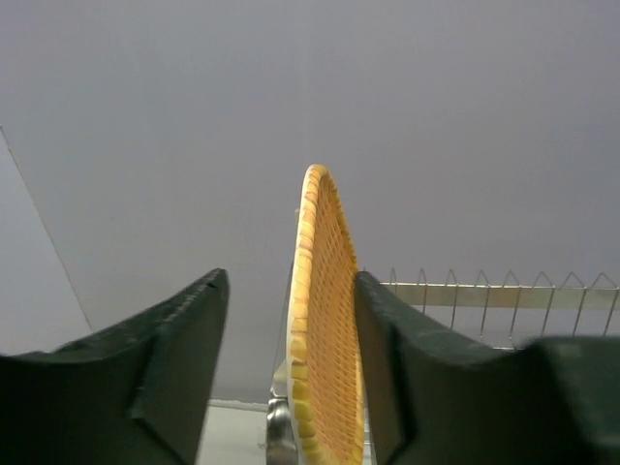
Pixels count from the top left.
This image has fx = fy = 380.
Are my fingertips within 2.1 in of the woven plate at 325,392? No
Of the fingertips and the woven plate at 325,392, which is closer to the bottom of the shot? The woven plate at 325,392
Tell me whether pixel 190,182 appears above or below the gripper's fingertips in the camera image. Above
